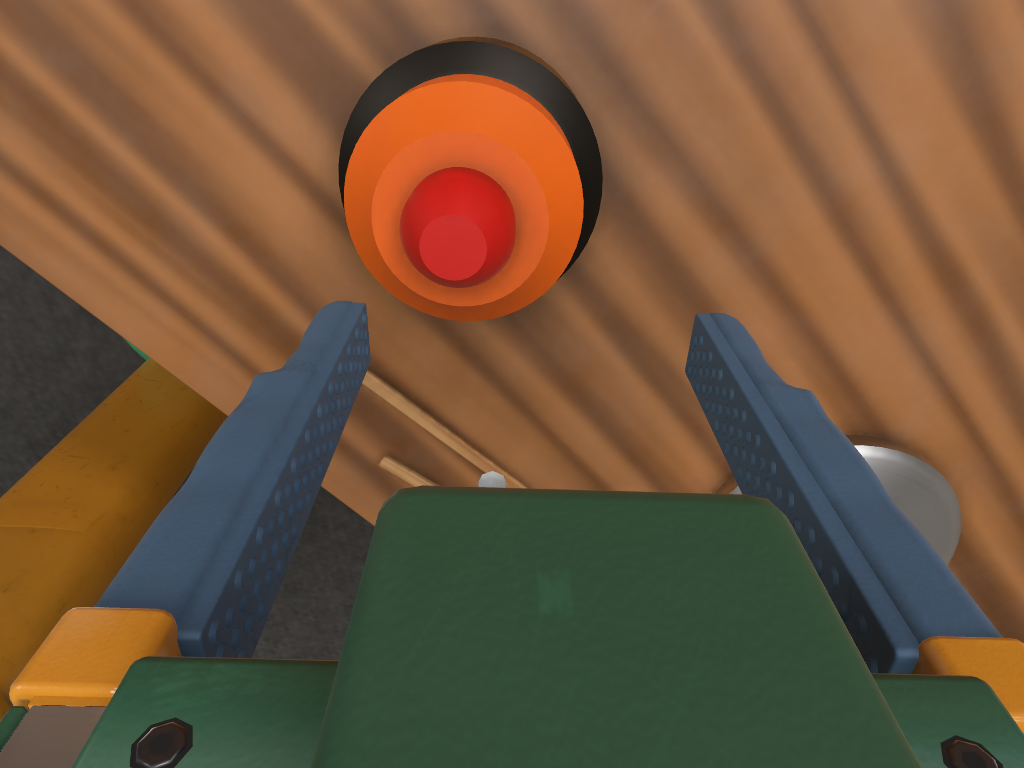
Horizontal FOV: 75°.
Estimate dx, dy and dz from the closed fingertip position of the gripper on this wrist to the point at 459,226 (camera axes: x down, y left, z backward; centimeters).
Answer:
(-4.3, 2.3, -6.3)

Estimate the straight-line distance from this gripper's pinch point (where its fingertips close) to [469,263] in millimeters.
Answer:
79

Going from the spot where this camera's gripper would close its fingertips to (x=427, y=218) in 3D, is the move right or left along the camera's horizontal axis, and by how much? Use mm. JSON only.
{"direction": "left", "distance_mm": 34}

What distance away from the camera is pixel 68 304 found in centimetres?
122.3

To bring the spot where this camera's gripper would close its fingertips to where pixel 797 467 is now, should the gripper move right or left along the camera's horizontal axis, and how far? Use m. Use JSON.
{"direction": "right", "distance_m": 0.043}

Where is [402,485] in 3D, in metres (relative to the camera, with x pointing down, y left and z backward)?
(0.070, 0.076, -0.458)

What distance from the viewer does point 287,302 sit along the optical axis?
1.283 feet

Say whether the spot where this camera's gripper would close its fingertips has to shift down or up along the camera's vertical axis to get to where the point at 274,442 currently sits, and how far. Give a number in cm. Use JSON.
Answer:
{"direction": "down", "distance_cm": 2.1}

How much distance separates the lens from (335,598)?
5.234 feet

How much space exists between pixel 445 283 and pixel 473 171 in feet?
0.14

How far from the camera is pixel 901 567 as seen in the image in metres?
0.09

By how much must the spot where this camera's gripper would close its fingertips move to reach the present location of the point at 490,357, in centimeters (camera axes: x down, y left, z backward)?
(-0.5, 1.8, -23.9)

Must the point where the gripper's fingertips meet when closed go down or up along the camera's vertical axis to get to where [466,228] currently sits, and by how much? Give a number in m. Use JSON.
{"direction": "up", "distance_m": 0.043}

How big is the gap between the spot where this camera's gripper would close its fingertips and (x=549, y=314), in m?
0.23

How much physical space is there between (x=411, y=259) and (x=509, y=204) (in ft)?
0.14

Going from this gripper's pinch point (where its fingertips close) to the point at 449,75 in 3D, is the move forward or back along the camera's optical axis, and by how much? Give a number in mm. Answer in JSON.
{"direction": "forward", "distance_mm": 110}

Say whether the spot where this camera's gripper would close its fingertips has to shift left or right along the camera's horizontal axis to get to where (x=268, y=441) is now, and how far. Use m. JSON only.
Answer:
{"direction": "left", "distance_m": 0.045}

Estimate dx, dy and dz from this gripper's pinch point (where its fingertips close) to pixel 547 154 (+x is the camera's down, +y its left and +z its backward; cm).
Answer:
(-7.7, -0.9, -9.0)

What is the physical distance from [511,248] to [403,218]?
0.04 meters

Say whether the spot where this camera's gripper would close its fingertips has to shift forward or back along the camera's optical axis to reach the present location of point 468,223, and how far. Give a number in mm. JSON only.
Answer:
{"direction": "forward", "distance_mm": 63}
